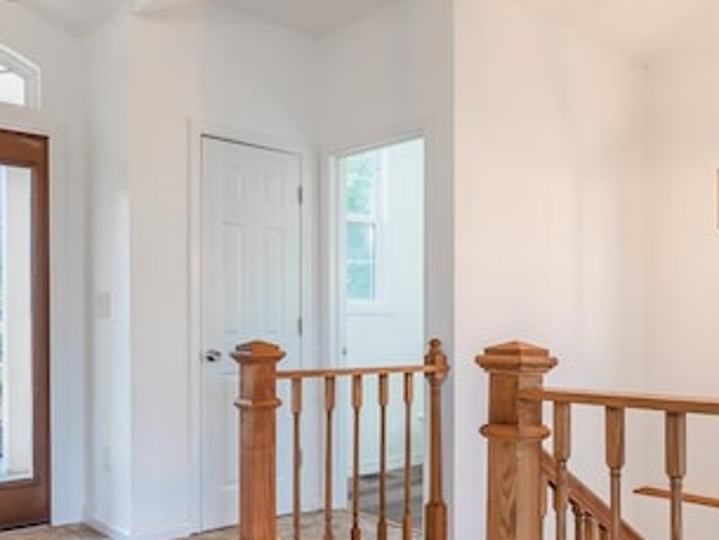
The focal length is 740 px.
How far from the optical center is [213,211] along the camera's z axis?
3924mm

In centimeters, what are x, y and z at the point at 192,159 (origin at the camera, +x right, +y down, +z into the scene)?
(-83, -54, 385)

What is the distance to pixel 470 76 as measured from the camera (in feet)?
12.1

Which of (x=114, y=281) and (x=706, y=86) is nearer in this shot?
(x=114, y=281)

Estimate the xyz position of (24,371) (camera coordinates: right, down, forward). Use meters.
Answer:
(-1.70, 0.53, 3.86)

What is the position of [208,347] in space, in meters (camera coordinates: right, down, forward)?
(-0.77, 0.41, 3.84)

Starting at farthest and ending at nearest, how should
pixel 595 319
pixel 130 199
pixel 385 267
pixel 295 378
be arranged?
1. pixel 385 267
2. pixel 595 319
3. pixel 130 199
4. pixel 295 378

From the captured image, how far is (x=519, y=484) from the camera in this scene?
186 centimetres

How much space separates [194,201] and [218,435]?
47.4 inches

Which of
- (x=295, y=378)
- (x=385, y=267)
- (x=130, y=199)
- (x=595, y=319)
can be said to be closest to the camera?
(x=295, y=378)

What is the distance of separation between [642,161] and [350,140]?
6.65 ft

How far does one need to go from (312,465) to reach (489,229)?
165 cm

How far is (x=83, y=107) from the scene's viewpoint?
4136mm

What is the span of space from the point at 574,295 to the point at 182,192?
2.23 metres

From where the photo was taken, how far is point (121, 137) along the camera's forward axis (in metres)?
3.77

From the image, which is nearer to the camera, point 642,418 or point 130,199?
point 130,199

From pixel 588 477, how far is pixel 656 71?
264 centimetres

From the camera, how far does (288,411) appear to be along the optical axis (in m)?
4.02

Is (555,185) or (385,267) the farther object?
(385,267)

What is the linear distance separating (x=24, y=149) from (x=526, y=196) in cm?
259

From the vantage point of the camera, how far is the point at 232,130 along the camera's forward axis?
13.2 feet

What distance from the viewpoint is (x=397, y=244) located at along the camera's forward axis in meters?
5.64

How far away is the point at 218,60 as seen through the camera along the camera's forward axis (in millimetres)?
4016
